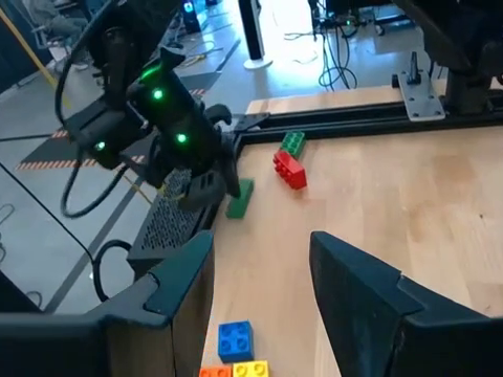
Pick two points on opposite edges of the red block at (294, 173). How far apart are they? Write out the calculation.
True size ≈ 6.8 cm
Edges: (276, 154), (305, 186)
Size in pixels = √((305 - 276)² + (186 - 154)²) = 43 px
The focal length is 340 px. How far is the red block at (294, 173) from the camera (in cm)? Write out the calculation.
Depth = focal length · true size / size in pixels = 340 · 6.8 / 43 = 53.8 cm
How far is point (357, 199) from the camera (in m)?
0.456
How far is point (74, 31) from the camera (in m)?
3.937
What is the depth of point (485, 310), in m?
0.309
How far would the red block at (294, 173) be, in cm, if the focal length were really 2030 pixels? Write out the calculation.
Depth = focal length · true size / size in pixels = 2030 · 6.8 / 43 = 321.0 cm
